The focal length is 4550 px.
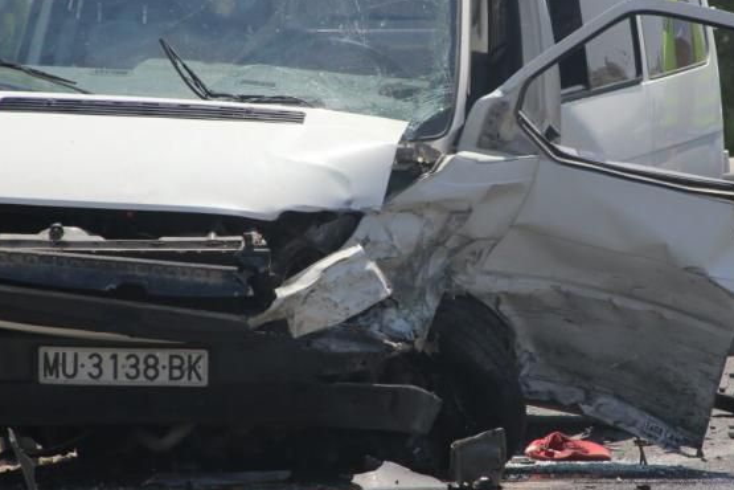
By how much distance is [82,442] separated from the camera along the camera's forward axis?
1533cm

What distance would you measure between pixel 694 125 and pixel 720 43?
48784 mm

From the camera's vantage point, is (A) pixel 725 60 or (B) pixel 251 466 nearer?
(B) pixel 251 466

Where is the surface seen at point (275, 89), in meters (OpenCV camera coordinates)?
(-0.30, -0.51, 14.92)

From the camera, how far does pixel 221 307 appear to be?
13.3 meters

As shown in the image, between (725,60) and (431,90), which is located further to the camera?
(725,60)

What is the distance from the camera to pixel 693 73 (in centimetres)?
1975

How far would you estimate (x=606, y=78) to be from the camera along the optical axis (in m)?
17.5

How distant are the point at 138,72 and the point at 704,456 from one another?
2.35 metres

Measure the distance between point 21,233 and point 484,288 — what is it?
1631mm

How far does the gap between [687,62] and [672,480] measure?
5530 mm

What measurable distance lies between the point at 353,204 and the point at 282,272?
35cm

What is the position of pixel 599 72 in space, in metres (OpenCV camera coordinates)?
(0.89, -0.66, 17.39)

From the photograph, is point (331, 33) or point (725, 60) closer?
point (331, 33)

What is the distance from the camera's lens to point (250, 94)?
48.4 ft

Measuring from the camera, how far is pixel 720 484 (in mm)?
14129

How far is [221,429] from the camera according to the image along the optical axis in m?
14.4

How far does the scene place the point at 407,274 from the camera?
13.9 m

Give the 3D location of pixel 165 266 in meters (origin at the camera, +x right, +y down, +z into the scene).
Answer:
(-0.58, 0.06, 13.13)

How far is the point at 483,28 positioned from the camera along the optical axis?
15926 millimetres

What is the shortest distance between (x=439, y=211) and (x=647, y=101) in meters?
4.27
